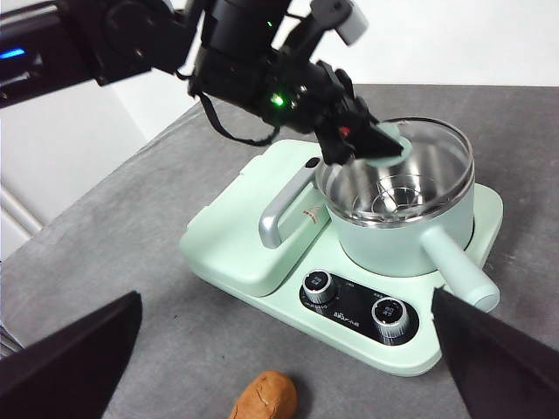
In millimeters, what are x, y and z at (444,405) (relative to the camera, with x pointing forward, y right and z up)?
(373, 148, -186)

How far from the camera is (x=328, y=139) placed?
363mm

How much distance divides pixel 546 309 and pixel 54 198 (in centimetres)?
150.8

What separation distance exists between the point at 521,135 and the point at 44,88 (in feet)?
2.014

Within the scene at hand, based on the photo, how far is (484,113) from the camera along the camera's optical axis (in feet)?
2.169

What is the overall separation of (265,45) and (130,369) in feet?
1.438

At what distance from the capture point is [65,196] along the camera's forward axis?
1.455 metres

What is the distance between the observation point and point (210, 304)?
1.808 ft

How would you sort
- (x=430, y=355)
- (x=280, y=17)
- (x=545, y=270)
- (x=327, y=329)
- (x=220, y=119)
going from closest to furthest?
(x=280, y=17), (x=430, y=355), (x=327, y=329), (x=545, y=270), (x=220, y=119)

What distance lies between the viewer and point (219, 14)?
0.931 ft

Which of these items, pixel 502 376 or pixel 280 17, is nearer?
pixel 502 376

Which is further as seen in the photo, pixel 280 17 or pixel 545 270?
pixel 545 270

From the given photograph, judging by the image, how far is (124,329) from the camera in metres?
0.111

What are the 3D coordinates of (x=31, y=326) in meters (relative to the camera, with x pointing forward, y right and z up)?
(0.635, -0.409, -0.190)

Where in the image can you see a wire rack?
(393, 202)

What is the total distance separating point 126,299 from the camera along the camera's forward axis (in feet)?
0.376

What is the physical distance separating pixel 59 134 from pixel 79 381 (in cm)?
154.6

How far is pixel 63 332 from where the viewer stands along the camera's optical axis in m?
0.095
